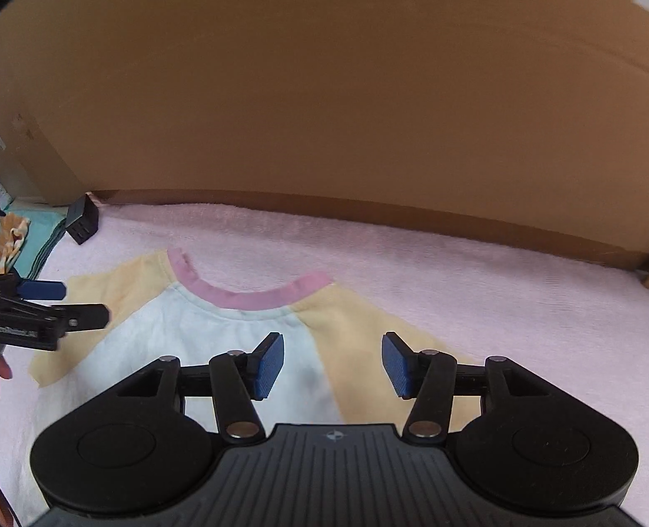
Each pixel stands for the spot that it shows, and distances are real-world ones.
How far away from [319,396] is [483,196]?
6.62 inches

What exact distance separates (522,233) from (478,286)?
55 millimetres

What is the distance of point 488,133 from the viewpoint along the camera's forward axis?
0.14 metres

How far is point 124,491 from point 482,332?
0.22 m

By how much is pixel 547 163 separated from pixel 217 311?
10.07 inches

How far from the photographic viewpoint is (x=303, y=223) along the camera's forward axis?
285mm

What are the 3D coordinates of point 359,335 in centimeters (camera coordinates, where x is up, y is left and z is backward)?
(-4.8, -2.3, -20.0)

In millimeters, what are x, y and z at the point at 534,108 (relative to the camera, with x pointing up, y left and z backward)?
(79, -104, -115)

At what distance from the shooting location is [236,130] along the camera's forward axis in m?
0.21

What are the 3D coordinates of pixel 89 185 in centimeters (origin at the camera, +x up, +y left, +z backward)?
(12.1, 35.6, -35.9)

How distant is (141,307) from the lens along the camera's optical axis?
0.26 meters

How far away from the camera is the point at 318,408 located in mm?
174

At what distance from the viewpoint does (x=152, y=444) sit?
47 mm

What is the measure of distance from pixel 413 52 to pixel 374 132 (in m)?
0.06

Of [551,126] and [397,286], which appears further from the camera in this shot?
[397,286]

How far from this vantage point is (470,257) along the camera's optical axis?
229 mm

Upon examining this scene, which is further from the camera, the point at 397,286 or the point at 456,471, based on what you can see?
the point at 397,286

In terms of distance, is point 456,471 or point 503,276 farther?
point 503,276

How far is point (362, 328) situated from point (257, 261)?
11.7 cm

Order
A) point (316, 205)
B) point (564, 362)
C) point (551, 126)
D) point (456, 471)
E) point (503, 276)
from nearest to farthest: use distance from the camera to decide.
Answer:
point (456, 471) → point (551, 126) → point (564, 362) → point (503, 276) → point (316, 205)

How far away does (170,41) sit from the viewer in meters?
0.14

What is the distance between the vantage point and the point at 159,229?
13.24 inches

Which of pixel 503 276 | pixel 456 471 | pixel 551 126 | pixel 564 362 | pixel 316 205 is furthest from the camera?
pixel 316 205
